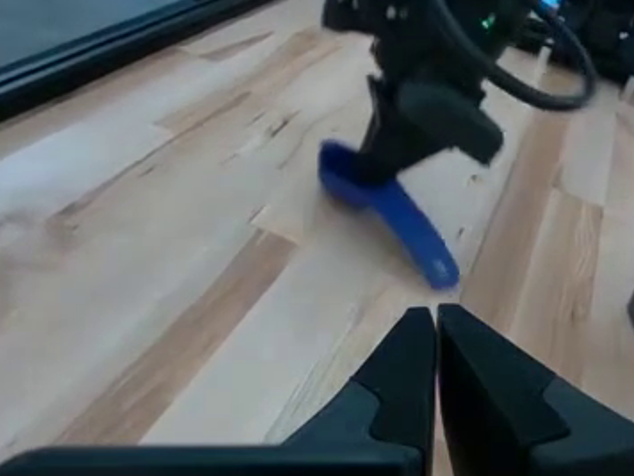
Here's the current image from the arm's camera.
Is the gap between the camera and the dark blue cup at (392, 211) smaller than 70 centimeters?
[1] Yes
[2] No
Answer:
1
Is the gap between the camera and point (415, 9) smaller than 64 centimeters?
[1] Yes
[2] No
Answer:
1
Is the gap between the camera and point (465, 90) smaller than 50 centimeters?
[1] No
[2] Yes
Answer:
2
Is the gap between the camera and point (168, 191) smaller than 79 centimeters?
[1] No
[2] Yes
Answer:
2
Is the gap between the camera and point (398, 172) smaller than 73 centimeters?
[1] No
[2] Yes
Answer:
2
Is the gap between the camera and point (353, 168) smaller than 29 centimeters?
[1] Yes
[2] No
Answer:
2
